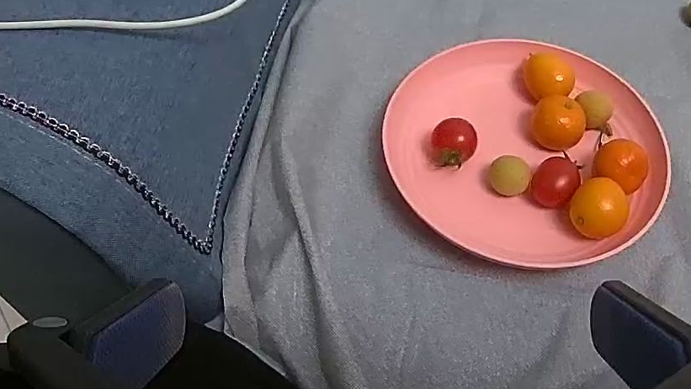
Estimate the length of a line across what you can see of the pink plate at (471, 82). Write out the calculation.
Actual size: about 19.5 cm
Opposite edges: (396, 88), (656, 218)
Size in pixels = sqrt((656 - 396)^2 + (218 - 88)^2) = 291 px
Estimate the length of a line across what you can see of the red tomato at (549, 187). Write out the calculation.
Actual size: about 3.4 cm
Opposite edges: (538, 202), (571, 161)
Size in pixels = sqrt((571 - 538)^2 + (202 - 161)^2) = 53 px
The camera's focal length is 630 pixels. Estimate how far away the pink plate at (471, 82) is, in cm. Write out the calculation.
Depth = focal length * actual size / size in pixels = 630 * 19.5 / 291 = 42.2 cm
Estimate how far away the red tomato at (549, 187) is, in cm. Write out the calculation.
Depth = focal length * actual size / size in pixels = 630 * 3.4 / 53 = 40.4 cm
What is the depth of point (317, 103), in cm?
43.0
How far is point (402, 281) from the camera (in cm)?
36.2
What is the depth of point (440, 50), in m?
0.496
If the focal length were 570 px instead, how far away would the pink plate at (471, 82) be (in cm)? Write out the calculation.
Depth = focal length * actual size / size in pixels = 570 * 19.5 / 291 = 38.2 cm
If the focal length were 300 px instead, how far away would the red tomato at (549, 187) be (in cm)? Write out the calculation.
Depth = focal length * actual size / size in pixels = 300 * 3.4 / 53 = 19.2 cm
